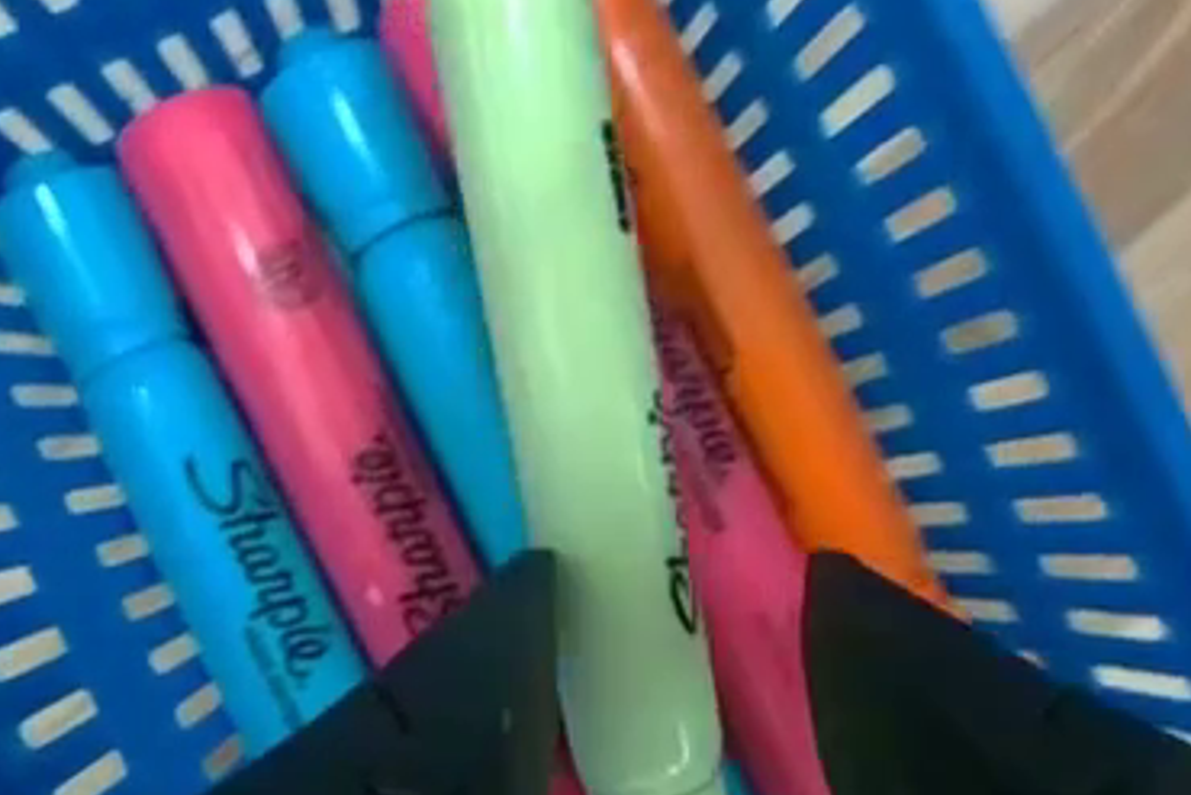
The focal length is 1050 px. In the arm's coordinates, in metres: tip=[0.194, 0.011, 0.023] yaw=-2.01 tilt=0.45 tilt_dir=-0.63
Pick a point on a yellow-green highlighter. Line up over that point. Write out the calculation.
Yellow-green highlighter: pixel (571, 384)
Going straight down, the gripper lands at: (689, 604)
Gap right in the image ~ -0.014 m
Gap up in the image ~ 0.022 m
Image right, in the arm's axes = (cos(yaw), sin(yaw)) = (cos(-2.01), sin(-2.01)) = (-0.425, -0.905)
Image up, in the arm's axes = (-sin(yaw), cos(yaw)) = (0.905, -0.425)
Move = gap right * image right + gap up * image up = -0.014 * (-0.425, -0.905) + 0.022 * (0.905, -0.425) = (0.026, 0.003) m
New position = tip + move = (0.194, 0.011) + (0.026, 0.003) = (0.220, 0.014) m
Distance to move = sqrt(0.026**2 + 0.003**2) = 0.026 m
Already lined up (within 0.02 m)? 0.026 >= 0.02, so no
